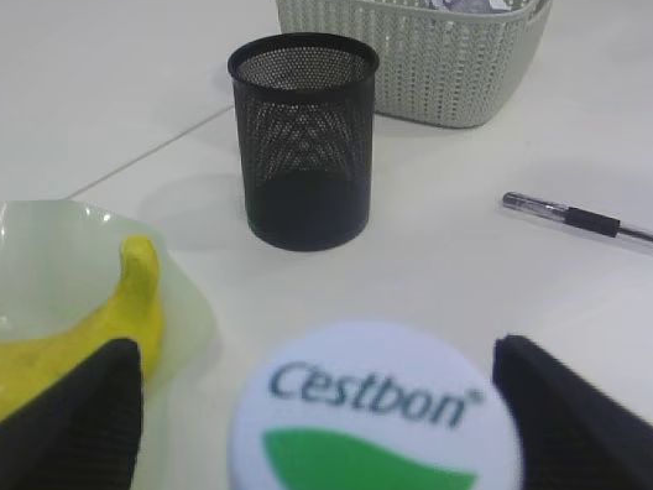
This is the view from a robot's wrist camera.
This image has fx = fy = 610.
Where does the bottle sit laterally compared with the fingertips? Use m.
Right: 0.005 m.
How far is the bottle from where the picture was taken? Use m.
0.065 m.
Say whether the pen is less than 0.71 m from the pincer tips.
Yes.
